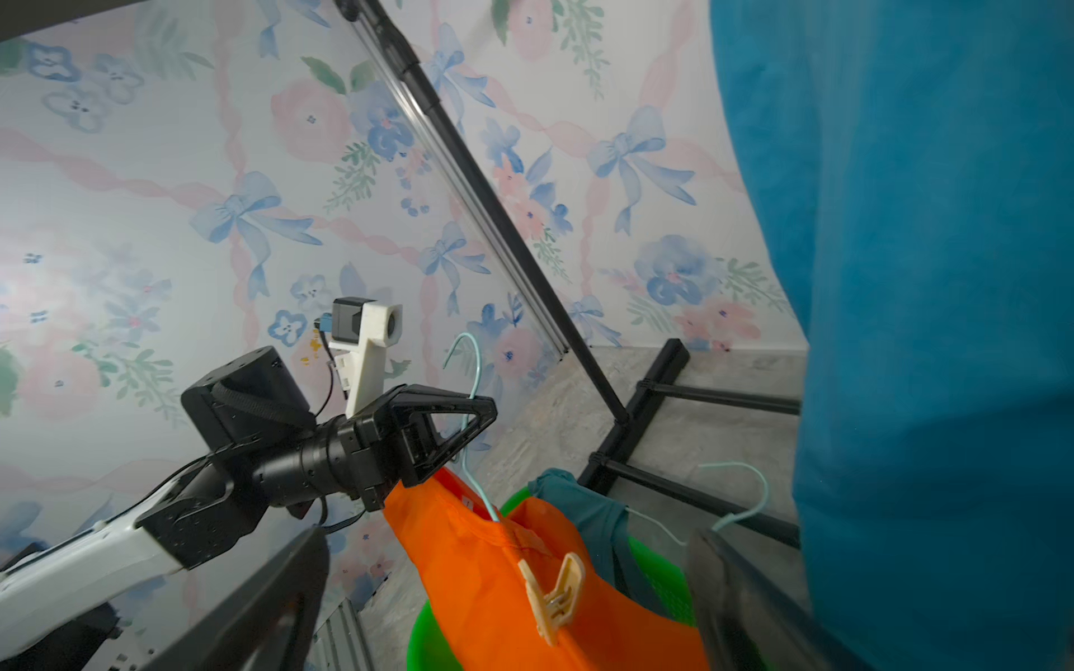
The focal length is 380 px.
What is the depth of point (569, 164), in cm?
67.2
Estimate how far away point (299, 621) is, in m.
0.082
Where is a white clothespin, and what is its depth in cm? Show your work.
Location: (554, 606)
Endpoints: (531, 604), (581, 590)
Size in the image = √((581 - 531)² + (604 - 590)²) = 52 px
Actual size ≈ 3.1 cm
Depth = focal length · actual size / size in the image = 380 · 3.1 / 52 = 22.7 cm
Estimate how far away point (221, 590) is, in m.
0.650
